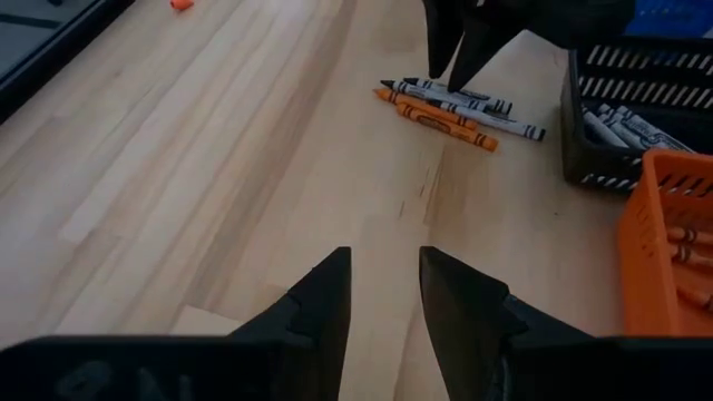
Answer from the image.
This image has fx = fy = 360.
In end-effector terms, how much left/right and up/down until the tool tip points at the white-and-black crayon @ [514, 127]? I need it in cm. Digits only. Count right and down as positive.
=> [10.7, -1.7]
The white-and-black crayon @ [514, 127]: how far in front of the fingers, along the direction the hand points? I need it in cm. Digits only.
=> 18.1
